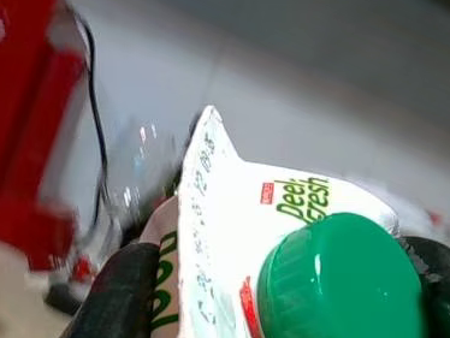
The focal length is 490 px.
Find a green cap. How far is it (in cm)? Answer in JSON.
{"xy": [338, 283], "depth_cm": 6.9}
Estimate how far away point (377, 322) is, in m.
0.070
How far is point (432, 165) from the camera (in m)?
0.839
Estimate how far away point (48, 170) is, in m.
0.523
